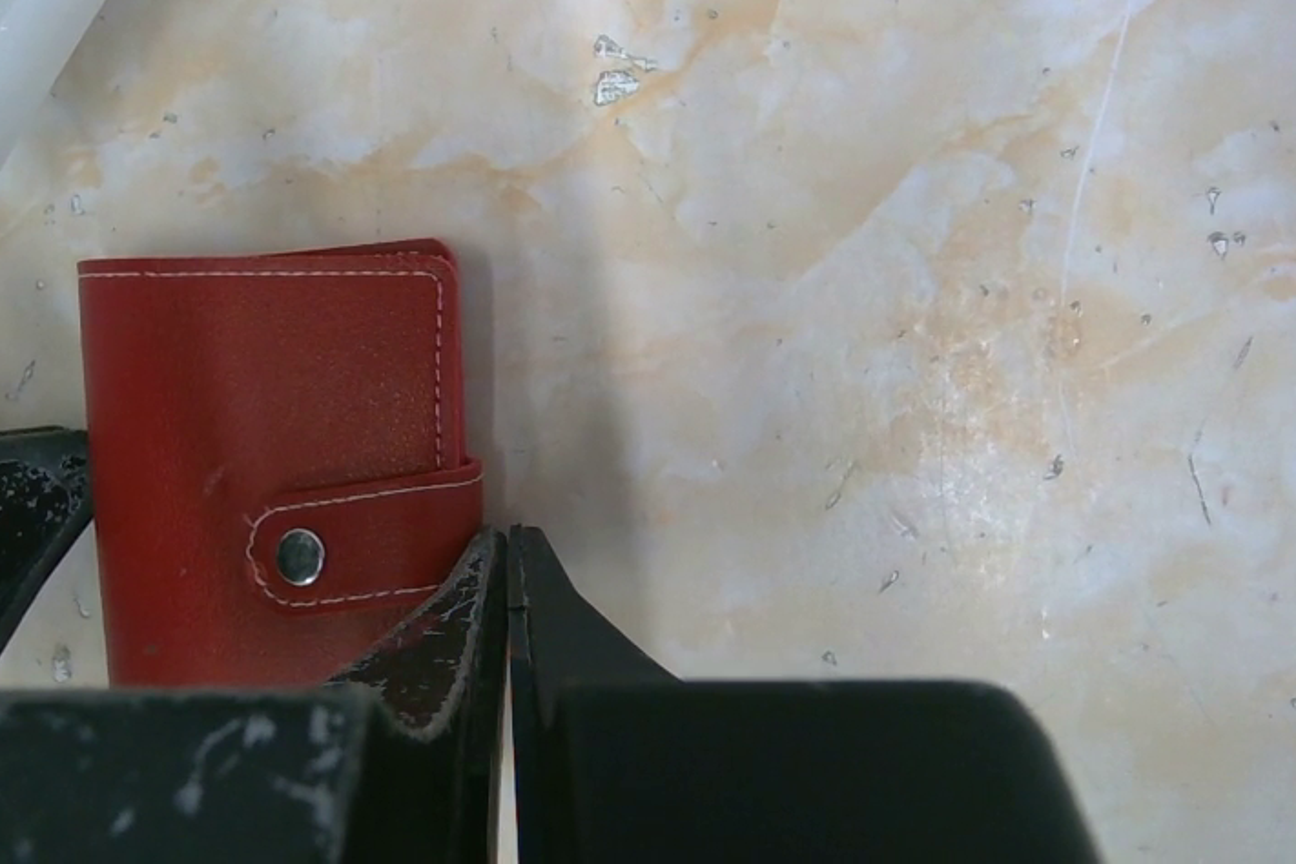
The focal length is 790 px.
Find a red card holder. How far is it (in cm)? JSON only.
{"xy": [285, 467], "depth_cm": 13.7}
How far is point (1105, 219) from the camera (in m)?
0.13
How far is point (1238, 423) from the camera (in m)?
0.13
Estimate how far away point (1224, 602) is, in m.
0.13
